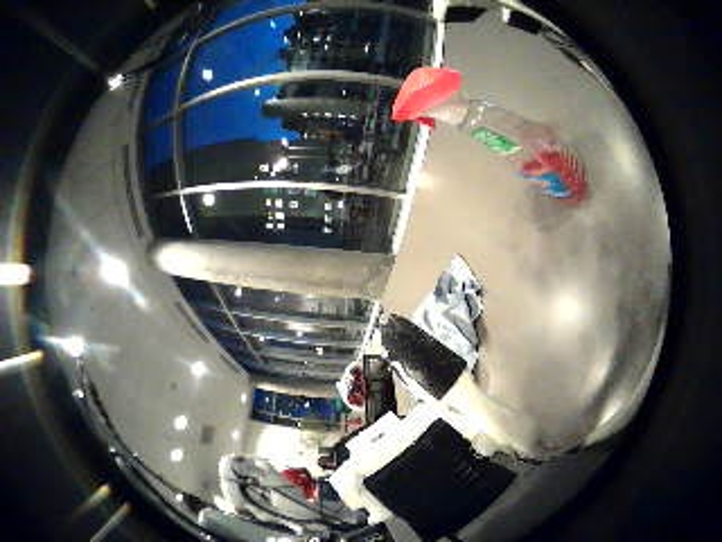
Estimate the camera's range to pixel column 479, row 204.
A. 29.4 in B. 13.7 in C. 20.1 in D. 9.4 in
B.
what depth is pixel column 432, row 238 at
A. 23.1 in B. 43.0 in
A.
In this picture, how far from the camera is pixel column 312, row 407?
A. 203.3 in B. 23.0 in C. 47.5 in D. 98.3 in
A.
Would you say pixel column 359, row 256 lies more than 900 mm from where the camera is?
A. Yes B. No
A.
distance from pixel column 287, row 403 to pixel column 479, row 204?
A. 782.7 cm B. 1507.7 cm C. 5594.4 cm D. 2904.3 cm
A.
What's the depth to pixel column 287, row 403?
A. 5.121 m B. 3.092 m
A.
